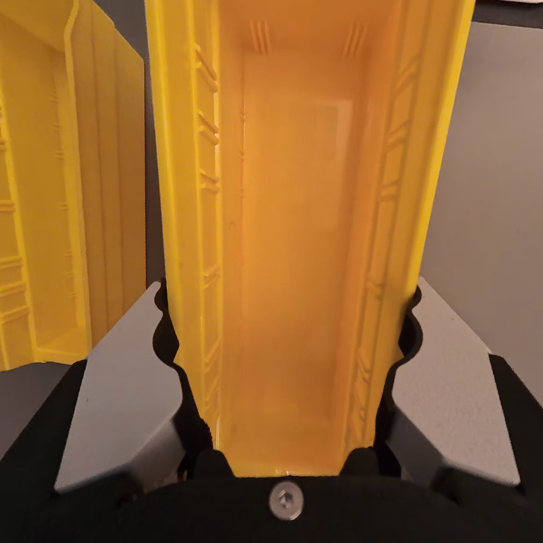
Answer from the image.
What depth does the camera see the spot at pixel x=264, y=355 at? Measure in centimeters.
It's 22.9 cm away.
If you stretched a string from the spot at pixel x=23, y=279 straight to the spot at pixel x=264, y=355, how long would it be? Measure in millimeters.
Around 229 mm, point to point.
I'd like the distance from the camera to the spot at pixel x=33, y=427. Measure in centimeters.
About 6.7 cm.
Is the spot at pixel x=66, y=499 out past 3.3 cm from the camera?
Yes.
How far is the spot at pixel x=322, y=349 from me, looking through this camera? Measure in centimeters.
Somewhere near 22.2 cm.
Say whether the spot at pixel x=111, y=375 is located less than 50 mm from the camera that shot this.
No.
